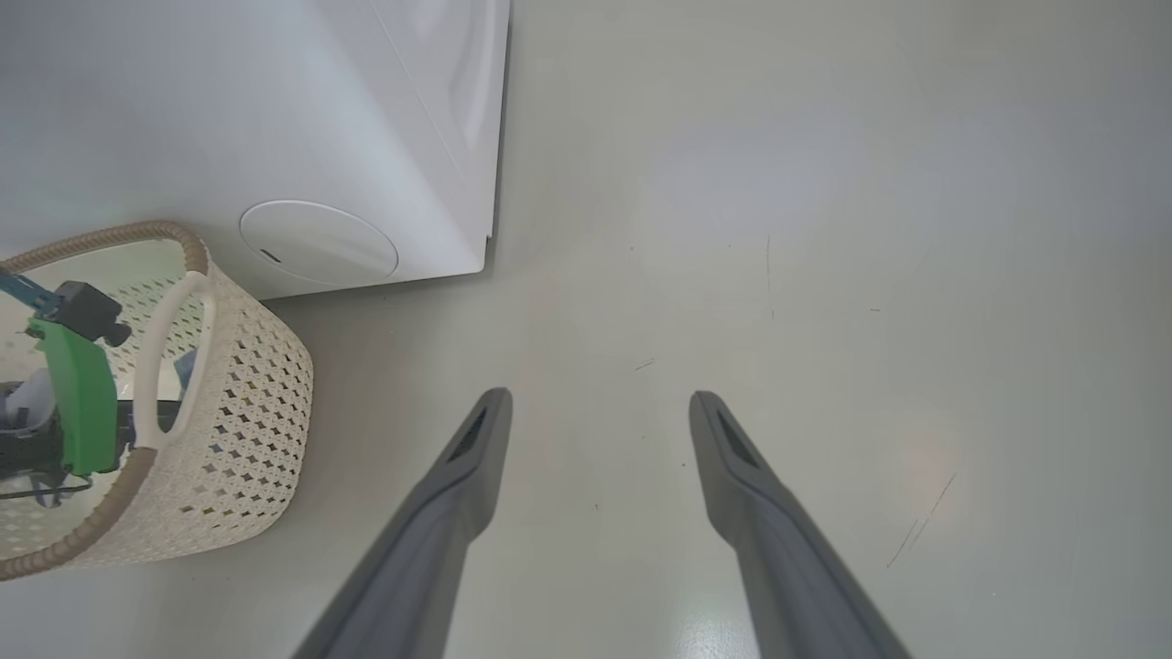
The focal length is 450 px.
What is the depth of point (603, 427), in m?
0.32
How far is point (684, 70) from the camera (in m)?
0.48
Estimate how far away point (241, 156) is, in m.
0.26
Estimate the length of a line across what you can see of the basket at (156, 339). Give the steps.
True size ≈ 21.8 cm
Opposite edges: (156, 221), (156, 559)
Size in pixels = 559 - 221 = 338 px
